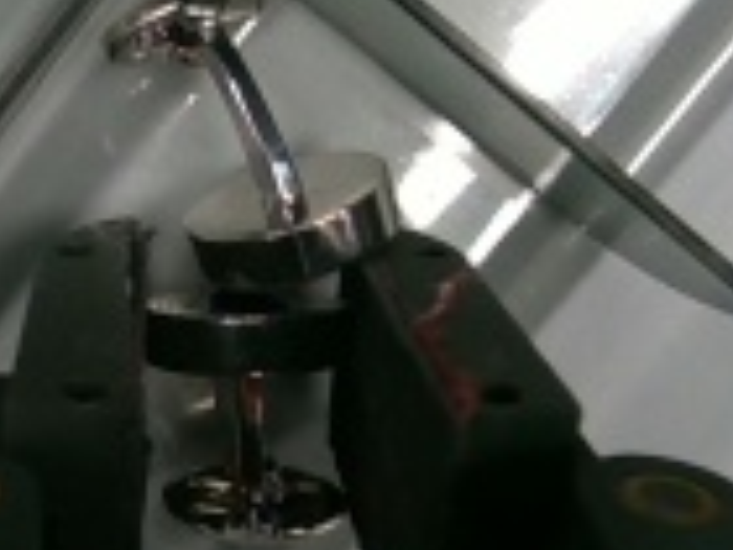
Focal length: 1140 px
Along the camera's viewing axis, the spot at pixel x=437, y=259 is 3.6 inches out.
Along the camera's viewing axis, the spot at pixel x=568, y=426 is 3.0 inches out.
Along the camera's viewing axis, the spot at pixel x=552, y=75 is 4.5 inches out.
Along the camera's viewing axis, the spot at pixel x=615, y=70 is 4.5 inches out.
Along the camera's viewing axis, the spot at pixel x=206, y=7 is 3.9 inches out.
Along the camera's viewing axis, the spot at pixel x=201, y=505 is 3.7 inches out.
